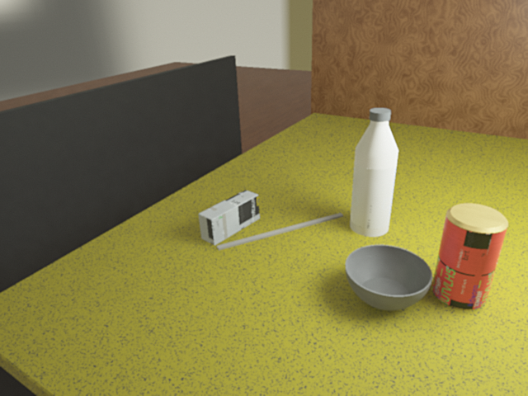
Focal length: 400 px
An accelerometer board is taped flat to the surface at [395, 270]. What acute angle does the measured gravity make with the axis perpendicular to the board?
53 degrees
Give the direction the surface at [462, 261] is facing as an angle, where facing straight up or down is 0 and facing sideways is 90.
90 degrees
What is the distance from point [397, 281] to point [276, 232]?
8.4 inches
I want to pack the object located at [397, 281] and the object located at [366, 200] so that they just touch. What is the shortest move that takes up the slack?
3.5 inches
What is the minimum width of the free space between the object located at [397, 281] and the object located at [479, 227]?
0.4 inches
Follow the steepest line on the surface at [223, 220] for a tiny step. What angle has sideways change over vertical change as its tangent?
0 degrees
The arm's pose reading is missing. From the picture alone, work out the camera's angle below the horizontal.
28 degrees
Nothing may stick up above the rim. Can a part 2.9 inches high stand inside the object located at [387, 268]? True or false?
false
